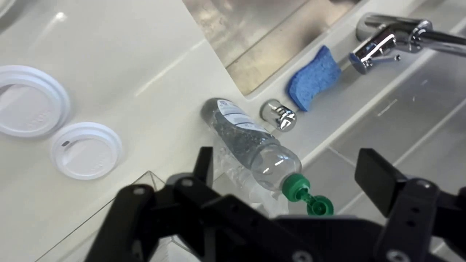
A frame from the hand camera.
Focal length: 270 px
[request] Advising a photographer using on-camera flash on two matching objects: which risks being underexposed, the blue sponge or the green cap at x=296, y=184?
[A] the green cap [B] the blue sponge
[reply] B
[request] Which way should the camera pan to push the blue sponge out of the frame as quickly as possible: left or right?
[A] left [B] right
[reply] A
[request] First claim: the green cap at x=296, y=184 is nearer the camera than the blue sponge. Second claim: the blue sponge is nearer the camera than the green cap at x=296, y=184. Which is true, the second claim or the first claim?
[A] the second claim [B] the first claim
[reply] B
